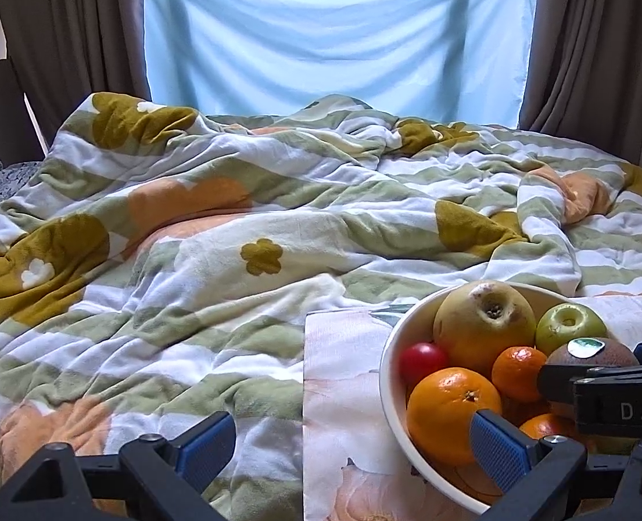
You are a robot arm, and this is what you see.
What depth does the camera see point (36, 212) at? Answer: About 750 mm
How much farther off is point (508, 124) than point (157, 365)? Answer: About 936 mm
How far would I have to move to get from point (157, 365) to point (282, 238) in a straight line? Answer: About 276 mm
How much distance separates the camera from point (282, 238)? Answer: About 687 mm
